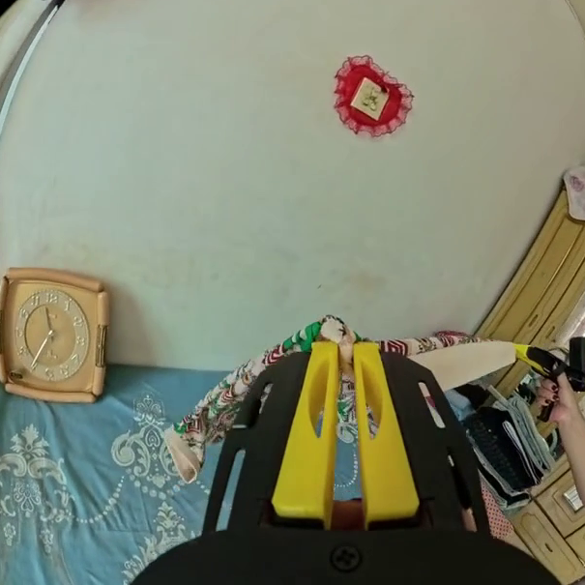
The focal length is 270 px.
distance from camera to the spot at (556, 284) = 117.0 centimeters
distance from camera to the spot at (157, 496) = 52.1 centimeters
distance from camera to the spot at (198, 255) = 81.9 centimeters
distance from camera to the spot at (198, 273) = 84.2 centimeters
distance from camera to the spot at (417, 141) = 85.5 centimeters
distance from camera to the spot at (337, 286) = 104.8 centimeters
